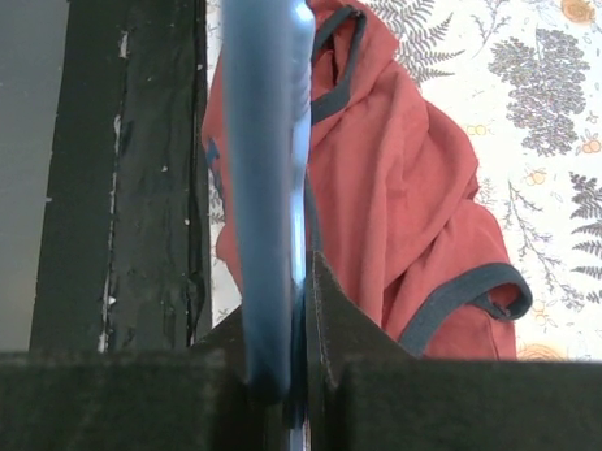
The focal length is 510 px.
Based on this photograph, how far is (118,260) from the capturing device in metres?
0.40

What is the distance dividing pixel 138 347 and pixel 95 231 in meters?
0.10

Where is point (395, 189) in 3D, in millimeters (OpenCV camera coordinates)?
(65, -25, 351)

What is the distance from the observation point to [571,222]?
402 millimetres

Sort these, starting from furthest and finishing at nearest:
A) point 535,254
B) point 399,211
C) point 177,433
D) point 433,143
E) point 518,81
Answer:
point 518,81
point 535,254
point 433,143
point 399,211
point 177,433

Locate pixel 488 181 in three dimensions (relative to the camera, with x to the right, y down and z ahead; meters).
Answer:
(0.153, -0.036, 0.413)

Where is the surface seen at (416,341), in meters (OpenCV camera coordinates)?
(0.066, 0.065, 0.292)

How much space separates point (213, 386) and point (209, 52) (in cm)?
45.9

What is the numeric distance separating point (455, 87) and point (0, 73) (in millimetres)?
408

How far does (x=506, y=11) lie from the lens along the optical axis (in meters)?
0.47

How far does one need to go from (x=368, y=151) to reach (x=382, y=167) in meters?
0.02

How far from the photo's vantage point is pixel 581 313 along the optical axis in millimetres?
380

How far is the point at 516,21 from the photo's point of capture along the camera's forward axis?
46.1 centimetres

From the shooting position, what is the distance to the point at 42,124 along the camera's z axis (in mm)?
437

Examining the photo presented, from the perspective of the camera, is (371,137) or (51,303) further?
(51,303)

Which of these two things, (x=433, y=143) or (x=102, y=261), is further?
(x=102, y=261)

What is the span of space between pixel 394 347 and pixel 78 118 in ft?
1.40

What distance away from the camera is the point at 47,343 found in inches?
15.04

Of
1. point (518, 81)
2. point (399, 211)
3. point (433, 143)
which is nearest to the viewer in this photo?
point (399, 211)

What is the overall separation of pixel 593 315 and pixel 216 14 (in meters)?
0.41

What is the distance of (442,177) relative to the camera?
34.2 centimetres

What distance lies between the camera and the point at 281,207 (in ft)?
0.20

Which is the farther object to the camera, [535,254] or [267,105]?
[535,254]
